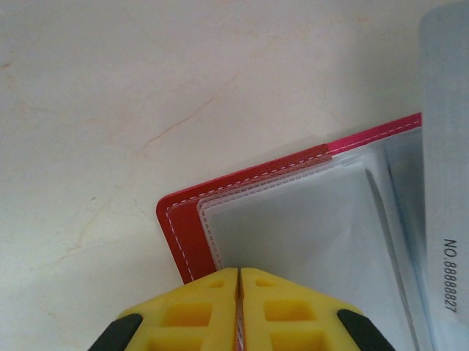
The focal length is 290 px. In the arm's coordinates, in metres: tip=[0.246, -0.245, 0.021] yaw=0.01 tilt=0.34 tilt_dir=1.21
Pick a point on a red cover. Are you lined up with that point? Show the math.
Red cover: at (176, 210)
Going straight down, the gripper lands at: (238, 277)
Error right in the image ≈ -0.019 m
Error up in the image ≈ 0.024 m
Image right, in the arm's axes = (cos(yaw), sin(yaw)) = (cos(0.01), sin(0.01)) = (1.000, 0.010)
Image up, in the arm's axes = (-sin(yaw), cos(yaw)) = (-0.010, 1.000)
Move = error right · image right + error up · image up = -0.019 · (1.000, 0.010) + 0.024 · (-0.010, 1.000) = (-0.019, 0.024) m
New position = tip + move = (0.246, -0.245) + (-0.019, 0.024) = (0.227, -0.221) m
Length of the move = √((-0.019)² + 0.024²) = 0.031 m
Lined up (within 0.02 m)? 0.031 ≥ 0.02, so no
